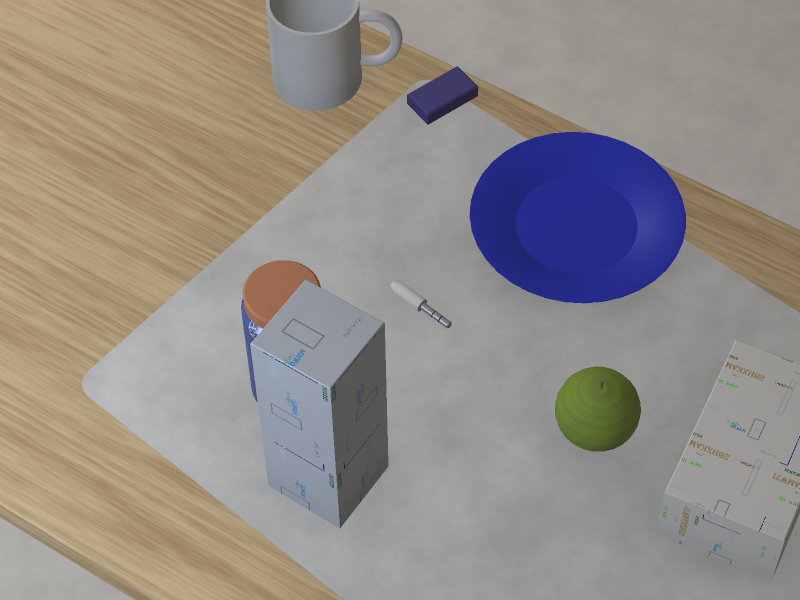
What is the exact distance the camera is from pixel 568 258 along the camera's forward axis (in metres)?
1.613

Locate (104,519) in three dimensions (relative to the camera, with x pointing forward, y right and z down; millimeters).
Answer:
(1480, -226, 168)

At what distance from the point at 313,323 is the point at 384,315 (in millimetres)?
249

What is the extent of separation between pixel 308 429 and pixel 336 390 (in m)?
0.066

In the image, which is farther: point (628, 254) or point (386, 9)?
point (386, 9)

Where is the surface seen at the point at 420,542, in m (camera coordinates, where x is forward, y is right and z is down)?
(1.466, 0.016, 0.184)

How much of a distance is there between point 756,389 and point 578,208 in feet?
0.848

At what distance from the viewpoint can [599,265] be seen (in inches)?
63.32

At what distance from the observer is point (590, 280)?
62.74 inches

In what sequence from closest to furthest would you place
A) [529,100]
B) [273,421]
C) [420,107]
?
[273,421], [420,107], [529,100]

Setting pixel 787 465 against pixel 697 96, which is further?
pixel 697 96

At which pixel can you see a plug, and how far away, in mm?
[417, 302], 1580 mm

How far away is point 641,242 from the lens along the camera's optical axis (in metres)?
1.618

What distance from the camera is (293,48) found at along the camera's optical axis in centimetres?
165.3

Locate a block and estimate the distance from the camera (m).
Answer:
[442,95], 1.702 m

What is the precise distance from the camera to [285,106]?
1.717 metres

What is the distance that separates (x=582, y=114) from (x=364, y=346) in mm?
1402

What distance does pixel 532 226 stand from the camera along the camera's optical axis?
5.355ft

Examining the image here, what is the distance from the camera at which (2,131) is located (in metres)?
1.703
